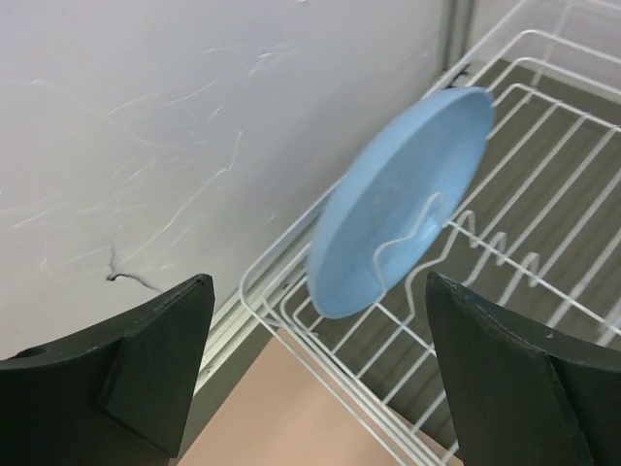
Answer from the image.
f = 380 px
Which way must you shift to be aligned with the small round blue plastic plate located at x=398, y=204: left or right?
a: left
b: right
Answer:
b
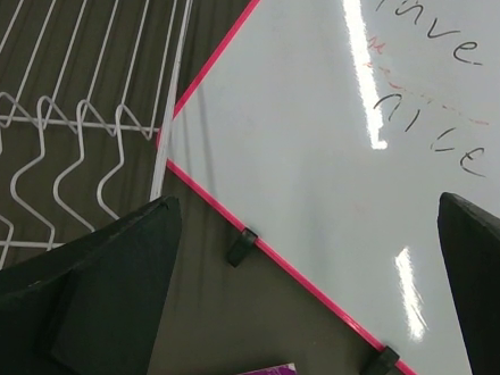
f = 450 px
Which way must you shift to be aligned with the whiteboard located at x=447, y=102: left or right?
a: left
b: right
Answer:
b
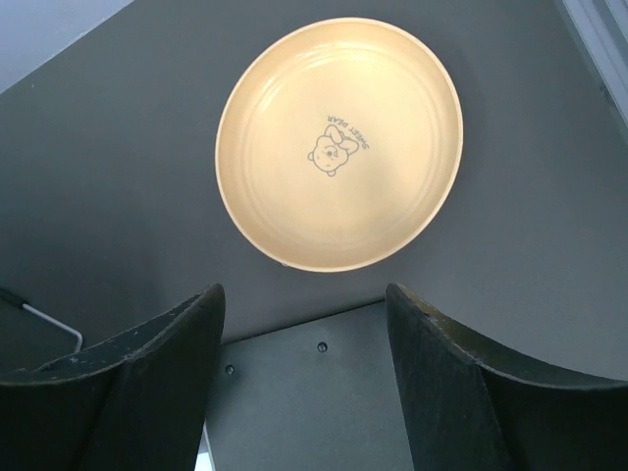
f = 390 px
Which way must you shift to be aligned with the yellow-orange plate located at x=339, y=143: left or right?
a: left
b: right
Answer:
b
